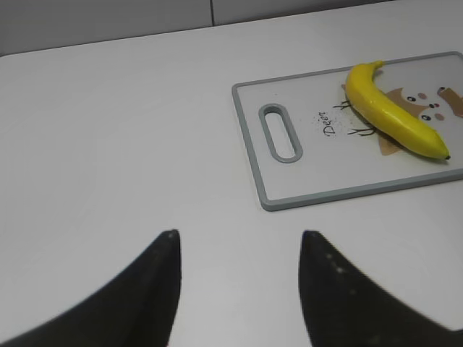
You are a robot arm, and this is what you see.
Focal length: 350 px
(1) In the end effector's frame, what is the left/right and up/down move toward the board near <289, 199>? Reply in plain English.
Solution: Move the gripper 0.059 m right and 0.105 m down.
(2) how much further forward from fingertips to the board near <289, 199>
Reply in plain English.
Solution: 0.257 m ahead.
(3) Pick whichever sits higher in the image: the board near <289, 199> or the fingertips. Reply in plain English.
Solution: The board near <289, 199> is higher in the image.
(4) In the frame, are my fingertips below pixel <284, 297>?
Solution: No.
